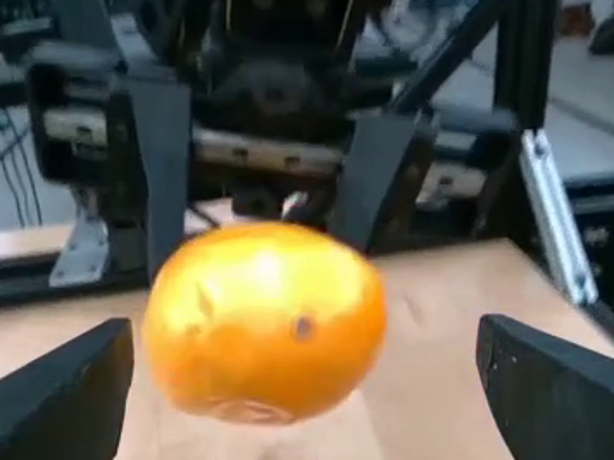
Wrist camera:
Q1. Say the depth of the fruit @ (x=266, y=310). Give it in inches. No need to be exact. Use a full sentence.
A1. The depth at the fruit @ (x=266, y=310) is 5 in.

